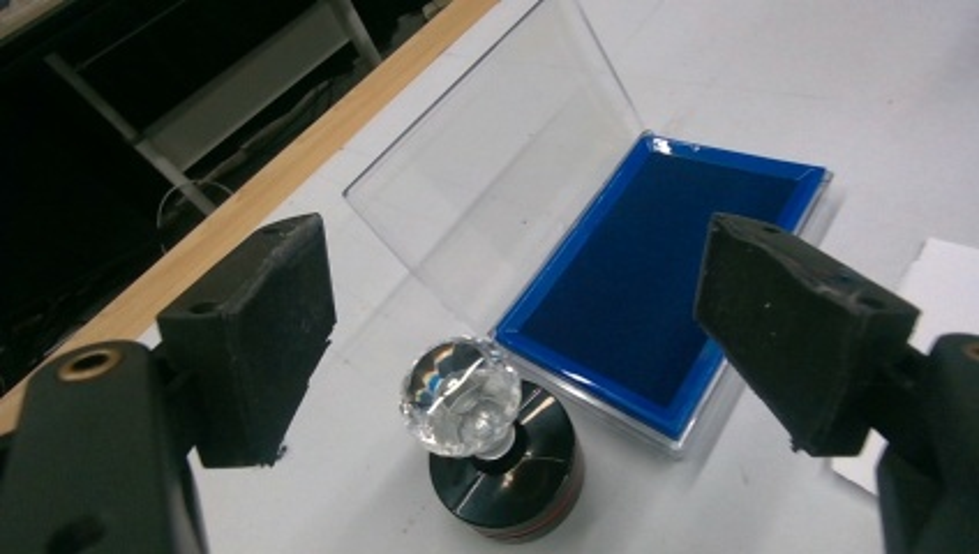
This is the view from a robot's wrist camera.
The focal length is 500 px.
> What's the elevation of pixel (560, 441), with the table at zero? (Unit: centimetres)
about 2.4 centimetres
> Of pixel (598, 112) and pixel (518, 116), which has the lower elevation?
pixel (598, 112)
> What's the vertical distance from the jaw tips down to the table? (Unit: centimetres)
about 10.7 centimetres
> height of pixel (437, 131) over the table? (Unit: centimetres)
about 8.1 centimetres
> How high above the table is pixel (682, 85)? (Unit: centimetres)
about 0.0 centimetres
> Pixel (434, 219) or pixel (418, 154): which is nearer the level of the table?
pixel (434, 219)
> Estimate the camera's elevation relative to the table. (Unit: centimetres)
about 18.7 centimetres
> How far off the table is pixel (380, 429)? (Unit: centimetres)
about 0.0 centimetres
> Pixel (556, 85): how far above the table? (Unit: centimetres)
about 5.5 centimetres
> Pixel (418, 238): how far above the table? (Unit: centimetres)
about 5.5 centimetres
